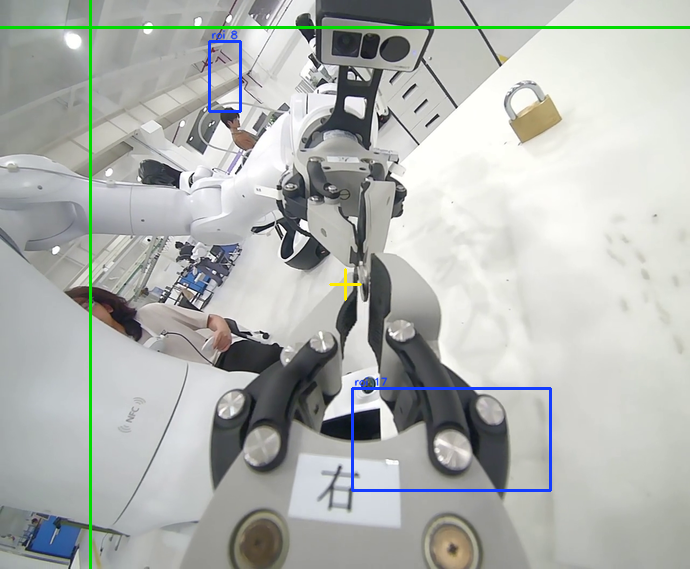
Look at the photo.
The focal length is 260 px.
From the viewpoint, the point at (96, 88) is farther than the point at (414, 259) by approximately 289.4 cm.
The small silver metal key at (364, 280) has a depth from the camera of 12.6 cm.
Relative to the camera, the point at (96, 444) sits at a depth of 24.3 cm.
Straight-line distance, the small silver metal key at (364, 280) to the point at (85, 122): 540.0 cm.
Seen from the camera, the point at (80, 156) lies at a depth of 326.8 cm.
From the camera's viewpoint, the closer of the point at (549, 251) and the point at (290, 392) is the point at (290, 392).
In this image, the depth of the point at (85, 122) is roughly 339.2 cm.
